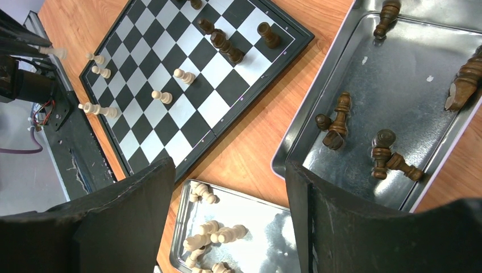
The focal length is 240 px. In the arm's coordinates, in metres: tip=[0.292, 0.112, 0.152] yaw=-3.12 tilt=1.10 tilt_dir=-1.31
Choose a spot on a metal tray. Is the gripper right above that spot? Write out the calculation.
Metal tray: pixel (263, 253)
Spot straight below the gripper: (274, 168)
Error right in the image ≈ -0.034 m
Error up in the image ≈ -0.092 m
Image right, in the arm's axes = (cos(yaw), sin(yaw)) = (cos(-3.12), sin(-3.12)) = (-1.000, -0.022)
Image up, in the arm's axes = (-sin(yaw), cos(yaw)) = (0.022, -1.000)
Move = error right * image right + error up * image up = -0.034 * (-1.000, -0.022) + (-0.092) * (0.022, -1.000) = (0.032, 0.093) m
Target = tip + move = (0.292, 0.112) + (0.032, 0.093) = (0.324, 0.205) m
Length of the move = sqrt(0.032^2 + 0.093^2) = 0.098 m
Lined up (within 0.02 m)? 0.098 >= 0.02, so no
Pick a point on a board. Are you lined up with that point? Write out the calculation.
Board: pixel (156, 42)
Spot straight below the gripper: (274, 168)
Error right in the image ≈ -0.192 m
Error up in the image ≈ 0.197 m
Image right, in the arm's axes = (cos(yaw), sin(yaw)) = (cos(-3.12), sin(-3.12)) = (-1.000, -0.022)
Image up, in the arm's axes = (-sin(yaw), cos(yaw)) = (0.022, -1.000)
Move = error right * image right + error up * image up = -0.192 * (-1.000, -0.022) + 0.197 * (0.022, -1.000) = (0.196, -0.193) m
Target = tip + move = (0.292, 0.112) + (0.196, -0.193) = (0.488, -0.081) m
Length of the move = sqrt(0.196^2 + (-0.193)^2) = 0.275 m
Lined up (within 0.02 m)? 0.275 >= 0.02, so no
